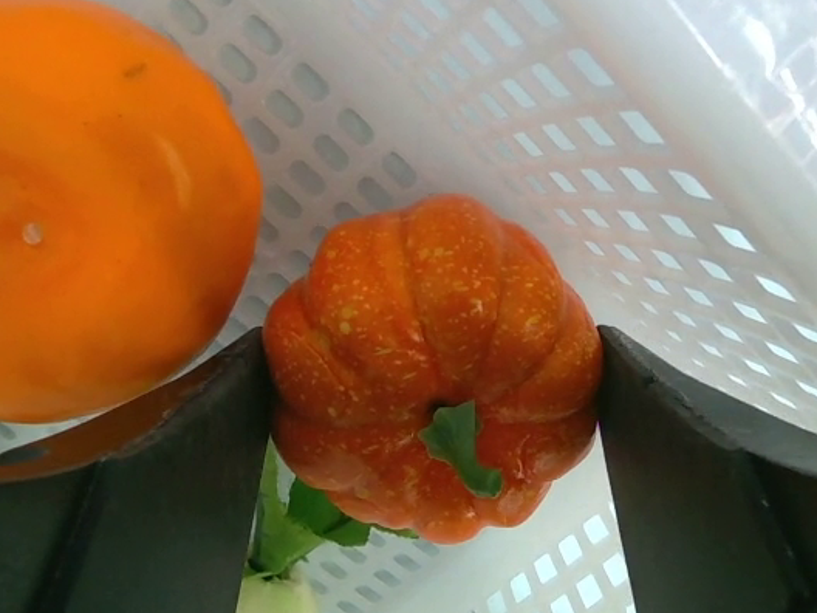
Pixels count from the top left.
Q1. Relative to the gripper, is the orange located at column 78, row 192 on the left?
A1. Yes

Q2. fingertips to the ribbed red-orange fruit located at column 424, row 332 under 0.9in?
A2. No

